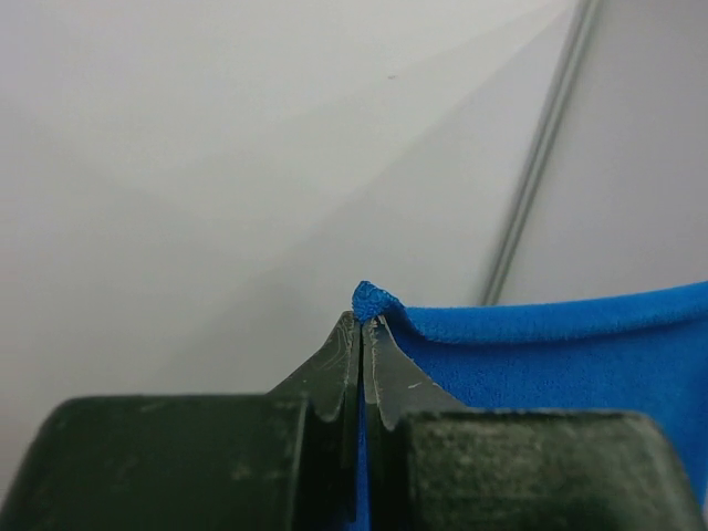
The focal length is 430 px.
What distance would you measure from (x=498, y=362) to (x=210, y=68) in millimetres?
514

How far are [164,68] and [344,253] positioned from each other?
1.301 feet

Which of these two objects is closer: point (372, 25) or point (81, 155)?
point (81, 155)

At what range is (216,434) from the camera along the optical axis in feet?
0.109

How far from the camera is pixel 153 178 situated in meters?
0.559

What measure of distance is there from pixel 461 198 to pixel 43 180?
67.3cm

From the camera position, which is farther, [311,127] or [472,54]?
[472,54]

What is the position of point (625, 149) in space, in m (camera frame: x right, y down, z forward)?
(0.466, -0.204, 0.749)

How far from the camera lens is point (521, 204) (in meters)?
0.927

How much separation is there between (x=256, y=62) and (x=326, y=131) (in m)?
0.139

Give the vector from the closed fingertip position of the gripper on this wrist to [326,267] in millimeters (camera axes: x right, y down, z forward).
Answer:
(-59, -17, 617)

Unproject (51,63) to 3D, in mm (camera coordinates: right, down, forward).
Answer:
(-330, -217, 458)

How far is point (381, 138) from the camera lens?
70.1 centimetres

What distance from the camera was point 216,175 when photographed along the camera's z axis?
59.8 centimetres

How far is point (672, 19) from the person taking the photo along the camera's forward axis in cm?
67.9

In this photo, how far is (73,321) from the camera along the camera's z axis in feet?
1.937

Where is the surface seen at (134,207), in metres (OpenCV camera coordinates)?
(-0.296, -0.077, 0.564)

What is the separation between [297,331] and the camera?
0.801 m

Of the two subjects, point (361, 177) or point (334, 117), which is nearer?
point (334, 117)

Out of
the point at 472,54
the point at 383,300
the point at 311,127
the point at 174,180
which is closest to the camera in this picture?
the point at 383,300

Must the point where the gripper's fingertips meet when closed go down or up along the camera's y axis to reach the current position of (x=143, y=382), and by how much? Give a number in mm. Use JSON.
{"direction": "down", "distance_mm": 167}

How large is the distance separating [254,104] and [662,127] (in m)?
0.649

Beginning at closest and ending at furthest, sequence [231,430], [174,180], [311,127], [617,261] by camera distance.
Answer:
1. [231,430]
2. [174,180]
3. [311,127]
4. [617,261]

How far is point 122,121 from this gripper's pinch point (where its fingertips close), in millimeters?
502

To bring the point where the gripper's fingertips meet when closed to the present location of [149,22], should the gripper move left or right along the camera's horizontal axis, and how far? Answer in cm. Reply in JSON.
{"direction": "left", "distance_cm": 23.9}

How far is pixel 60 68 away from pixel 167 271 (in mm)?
279

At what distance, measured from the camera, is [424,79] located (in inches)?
27.18
